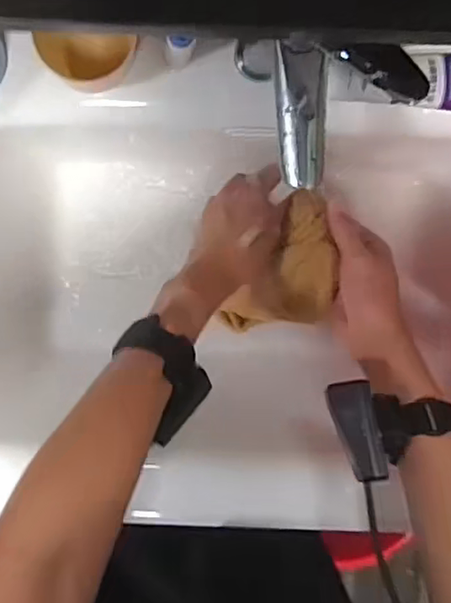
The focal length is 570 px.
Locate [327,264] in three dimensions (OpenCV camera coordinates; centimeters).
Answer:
(8.7, -3.4, 52.2)

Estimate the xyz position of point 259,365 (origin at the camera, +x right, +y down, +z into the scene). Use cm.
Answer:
(3.3, 6.6, 63.0)

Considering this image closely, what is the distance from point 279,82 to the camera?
1.322ft

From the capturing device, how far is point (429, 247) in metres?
0.671

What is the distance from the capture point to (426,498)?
435 mm

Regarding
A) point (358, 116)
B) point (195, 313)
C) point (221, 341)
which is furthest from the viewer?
point (221, 341)

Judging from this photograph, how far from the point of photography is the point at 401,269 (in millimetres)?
690

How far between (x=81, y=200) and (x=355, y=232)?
30.0 centimetres

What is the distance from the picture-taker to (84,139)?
1.978 ft

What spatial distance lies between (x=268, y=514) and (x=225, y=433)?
0.292 feet

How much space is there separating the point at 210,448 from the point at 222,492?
46mm

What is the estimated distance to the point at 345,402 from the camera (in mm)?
450

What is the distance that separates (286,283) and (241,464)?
7.42 inches

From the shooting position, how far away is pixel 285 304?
0.596 meters

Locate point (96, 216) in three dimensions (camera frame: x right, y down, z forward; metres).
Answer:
(-0.150, -0.098, 0.634)

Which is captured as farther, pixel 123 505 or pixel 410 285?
pixel 410 285

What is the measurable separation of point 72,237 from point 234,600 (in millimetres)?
386

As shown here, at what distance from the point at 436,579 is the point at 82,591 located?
23.4 cm

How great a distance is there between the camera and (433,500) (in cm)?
43.1

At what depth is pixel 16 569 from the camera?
0.939ft

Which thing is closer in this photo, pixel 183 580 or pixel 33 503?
pixel 33 503

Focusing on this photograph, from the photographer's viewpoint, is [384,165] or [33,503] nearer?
[33,503]

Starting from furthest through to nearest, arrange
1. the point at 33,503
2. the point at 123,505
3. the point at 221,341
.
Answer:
the point at 221,341
the point at 123,505
the point at 33,503
